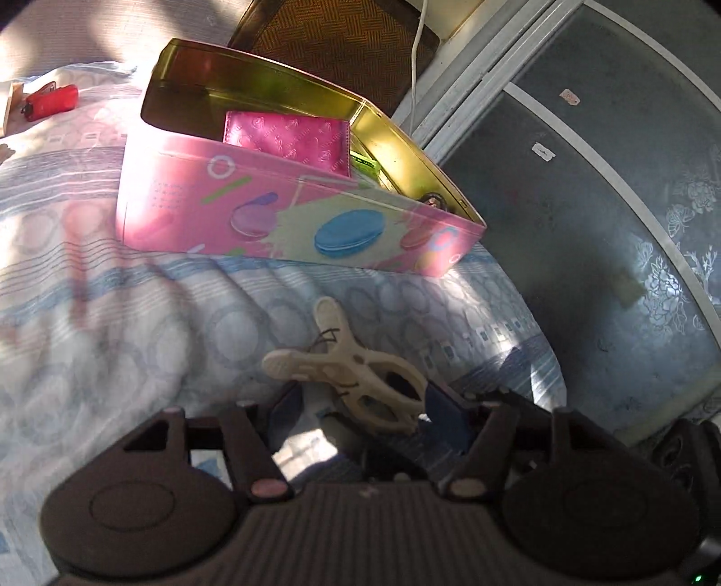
What's the length of the vector from the spot at pixel [558, 345] to the pink macaron tin at pixel [289, 217]? [centimetres] Answer: ~48.4 cm.
Answer this for the image: the cream plastic clip at pixel [356, 383] closer to the camera than the pink macaron tin at pixel [289, 217]? Answer: Yes.
what depth is the magenta card at pixel [289, 140] at
[centimetres] Answer: ~21.2 cm.
Next, the distance between the magenta card at pixel [289, 140] and the cream plastic clip at pixel [356, 383]. [centimetres] Answer: ~17.3 cm.
The spot at pixel [532, 332] further away than the spot at pixel [202, 227]? Answer: Yes.
For this image, determine the depth of the spot at pixel [223, 311]. [centimetres] Answer: ~15.6 cm.
the spot at pixel [558, 345] vs the spot at pixel [623, 339], which is further away Answer: The spot at pixel [558, 345].
